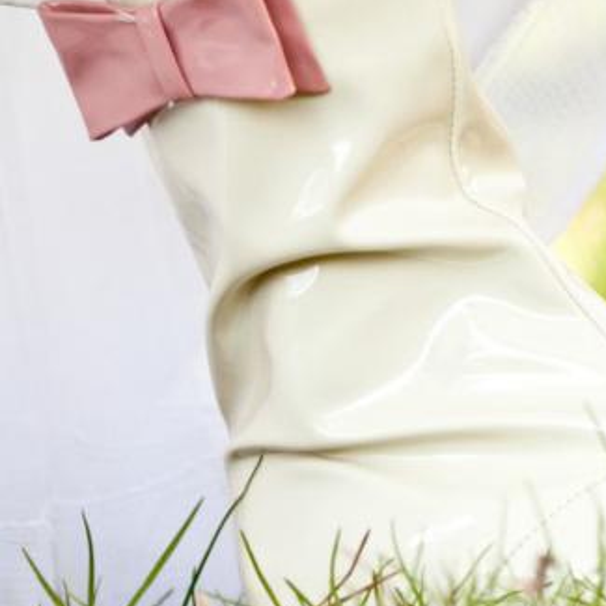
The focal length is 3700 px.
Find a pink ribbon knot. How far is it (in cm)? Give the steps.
Pixel: (183, 49)
Edge pixels: (64, 66), (306, 32)
Size in the image = √((306 − 64)² + (66 − 32)²) = 244 px
Real size ≈ 8.9 cm
Depth = focal length × real size / size in the image = 3700 × 8.9 / 244 = 135.0 cm
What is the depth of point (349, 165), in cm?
136.0
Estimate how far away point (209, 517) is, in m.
1.556
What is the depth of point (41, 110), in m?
1.570
